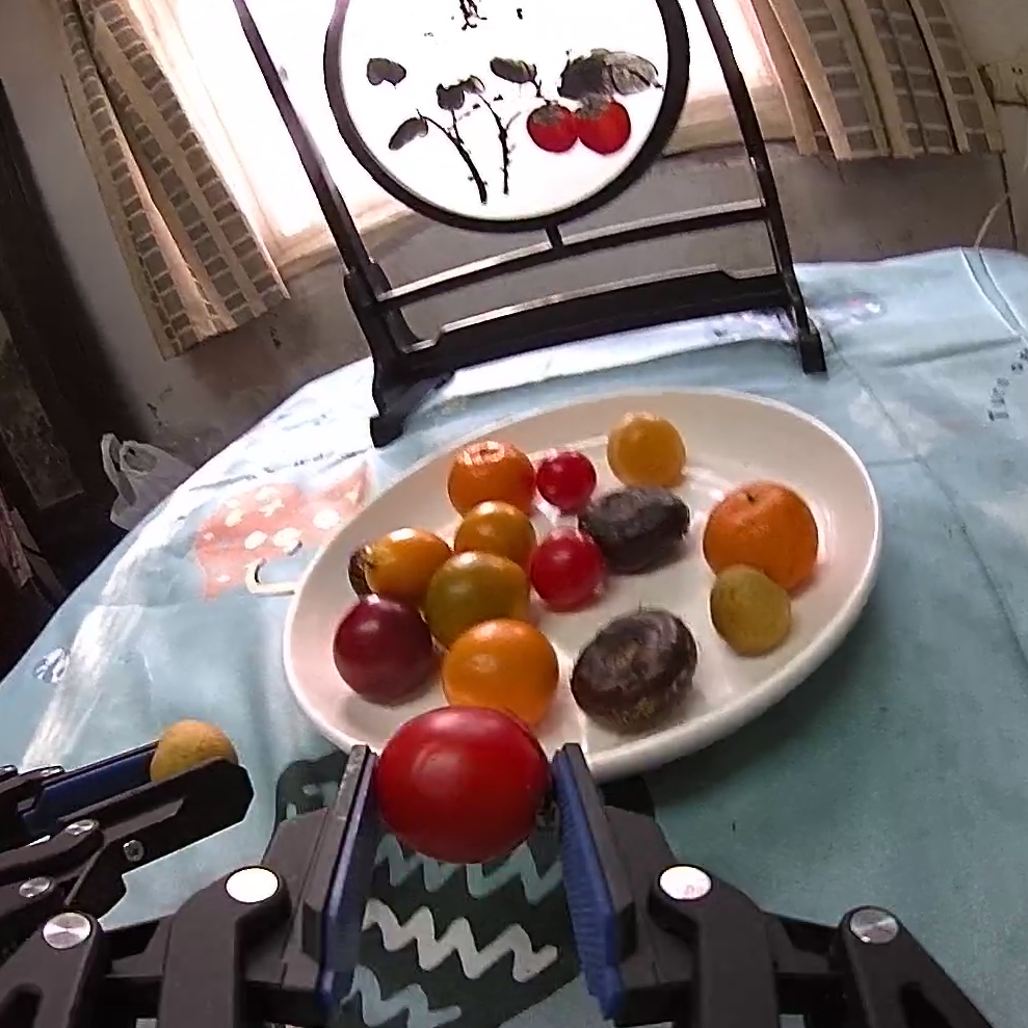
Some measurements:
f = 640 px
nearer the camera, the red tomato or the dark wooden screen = red tomato
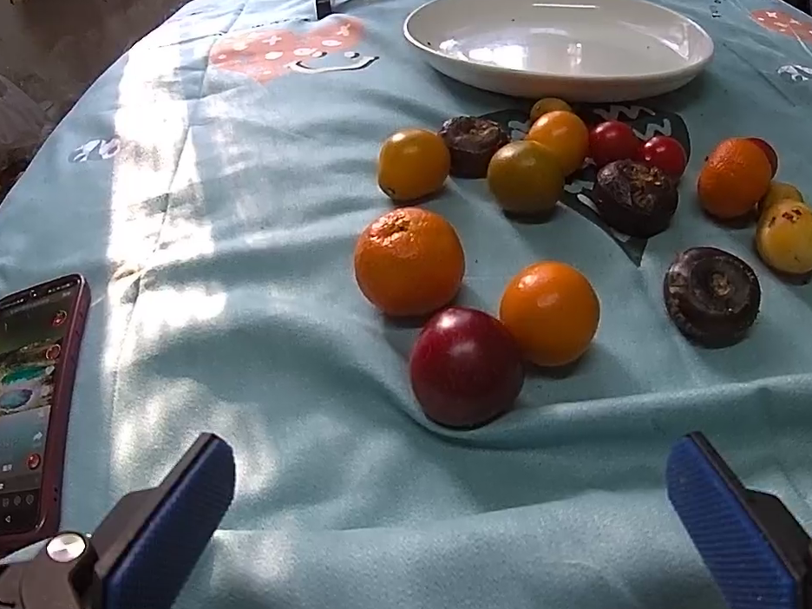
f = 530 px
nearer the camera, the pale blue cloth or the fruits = pale blue cloth
